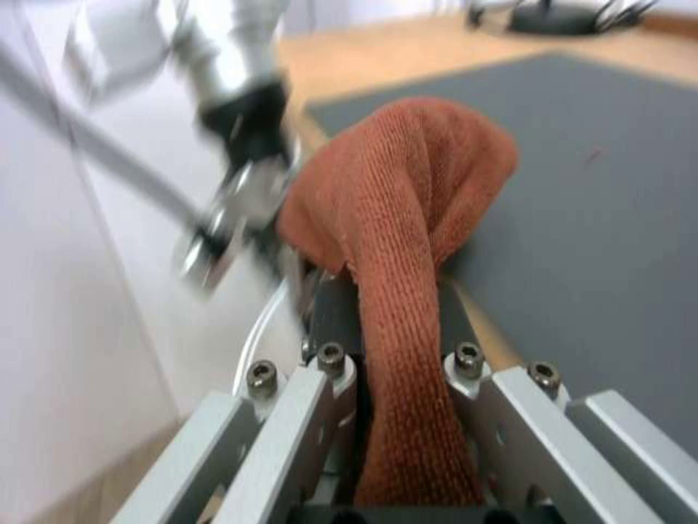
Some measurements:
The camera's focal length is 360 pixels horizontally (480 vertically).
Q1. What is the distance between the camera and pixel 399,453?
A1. 0.078 meters

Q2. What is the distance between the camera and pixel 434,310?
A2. 0.091 meters

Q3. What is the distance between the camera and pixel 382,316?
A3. 0.090 meters

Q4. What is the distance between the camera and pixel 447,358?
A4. 0.092 meters

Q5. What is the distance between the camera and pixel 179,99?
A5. 0.728 meters

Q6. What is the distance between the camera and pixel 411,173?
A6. 0.113 meters

